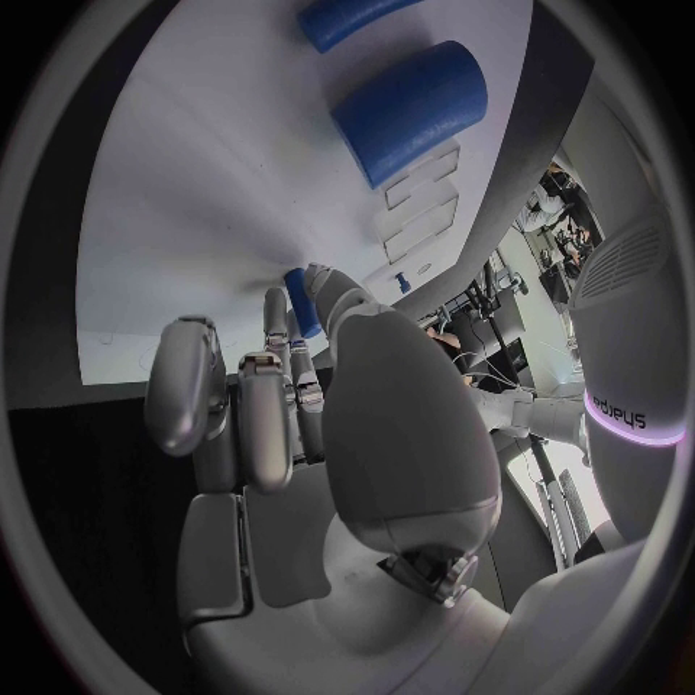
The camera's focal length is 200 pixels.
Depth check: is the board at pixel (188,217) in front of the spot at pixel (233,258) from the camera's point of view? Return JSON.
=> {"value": true}
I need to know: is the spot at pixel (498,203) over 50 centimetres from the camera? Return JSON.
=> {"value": false}
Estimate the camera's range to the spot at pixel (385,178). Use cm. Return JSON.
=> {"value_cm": 6.8}
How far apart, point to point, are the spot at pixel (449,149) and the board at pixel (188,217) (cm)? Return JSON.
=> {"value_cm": 14.1}
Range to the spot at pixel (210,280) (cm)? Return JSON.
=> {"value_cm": 9.1}
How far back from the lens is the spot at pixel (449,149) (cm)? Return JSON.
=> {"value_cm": 8.4}
